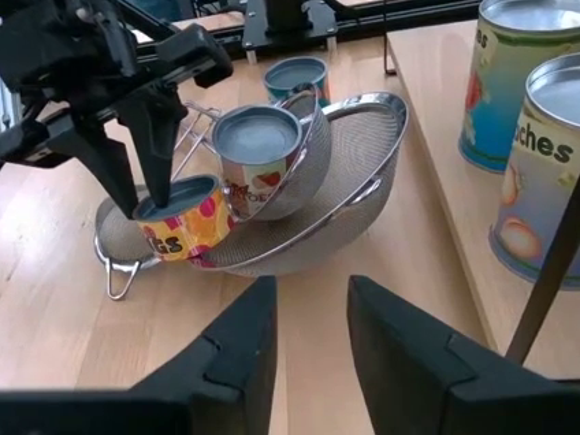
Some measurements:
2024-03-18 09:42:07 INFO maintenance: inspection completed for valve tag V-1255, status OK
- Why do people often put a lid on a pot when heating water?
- A lid traps heat and steam, so the water boils sooner.
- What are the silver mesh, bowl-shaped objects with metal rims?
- Wire mesh strainers
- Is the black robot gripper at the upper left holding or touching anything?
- Yes, its fingers are at a small can with a yellow, orange and pink label.
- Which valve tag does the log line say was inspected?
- The log line says valve tag V-1255 was inspected.
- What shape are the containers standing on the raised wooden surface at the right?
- They are cylindrical.
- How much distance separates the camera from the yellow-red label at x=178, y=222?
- about 28.3cm
